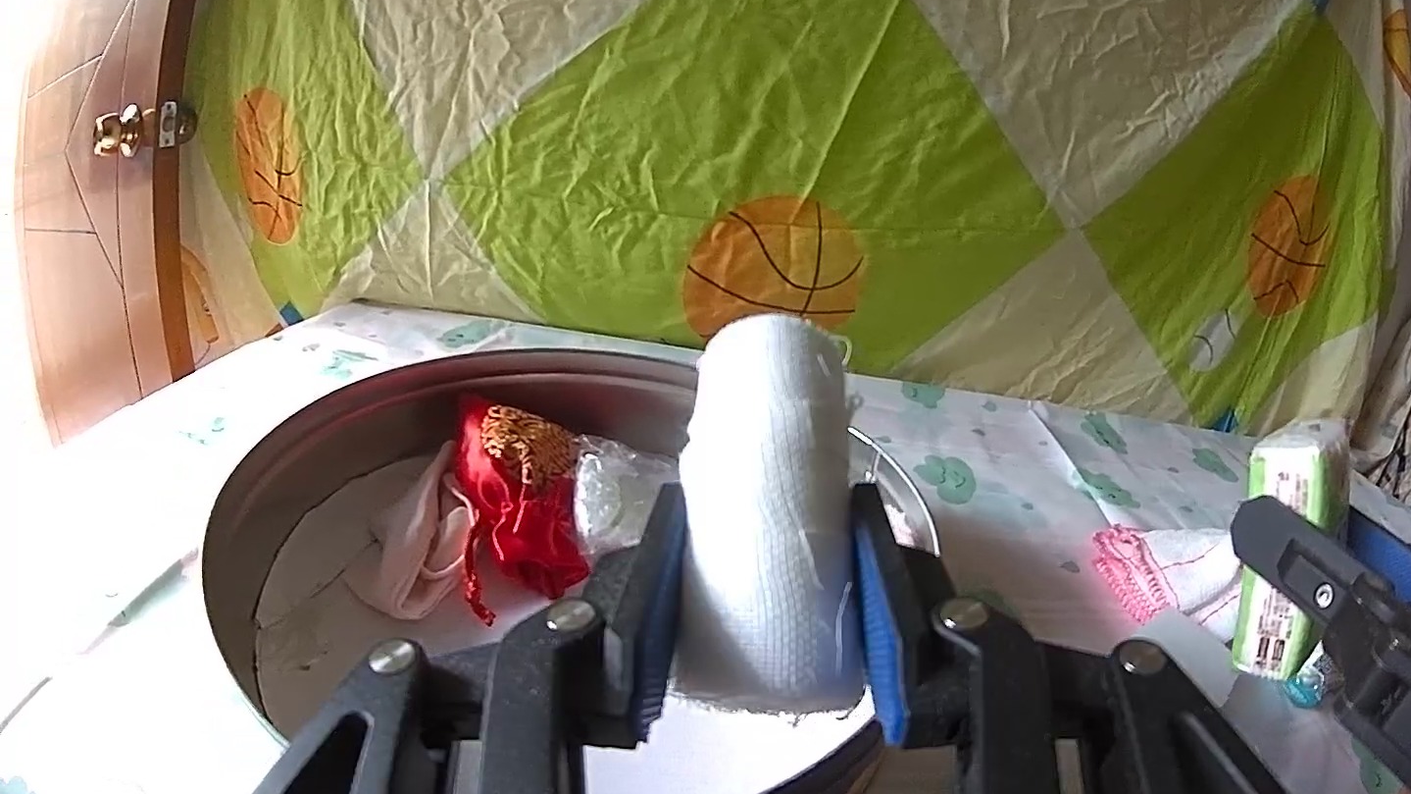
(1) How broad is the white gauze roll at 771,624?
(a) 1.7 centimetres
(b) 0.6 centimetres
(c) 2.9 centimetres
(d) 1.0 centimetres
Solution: c
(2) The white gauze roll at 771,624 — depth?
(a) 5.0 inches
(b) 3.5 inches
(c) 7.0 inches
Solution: b
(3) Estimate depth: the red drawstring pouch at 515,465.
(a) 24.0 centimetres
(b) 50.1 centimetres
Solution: a
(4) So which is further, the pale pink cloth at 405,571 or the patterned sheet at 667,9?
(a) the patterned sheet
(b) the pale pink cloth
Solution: a
